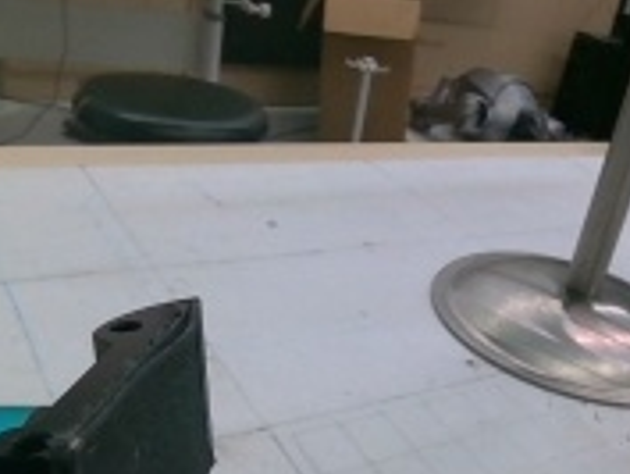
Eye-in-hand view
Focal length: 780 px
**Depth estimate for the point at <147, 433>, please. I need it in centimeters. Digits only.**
8.2

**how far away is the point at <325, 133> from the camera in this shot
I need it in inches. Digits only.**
94.3

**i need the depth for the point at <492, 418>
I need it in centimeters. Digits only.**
30.2

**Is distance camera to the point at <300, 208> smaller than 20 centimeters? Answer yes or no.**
no

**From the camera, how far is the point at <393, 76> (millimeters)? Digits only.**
2384

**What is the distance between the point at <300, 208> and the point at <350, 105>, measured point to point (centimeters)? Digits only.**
188.9

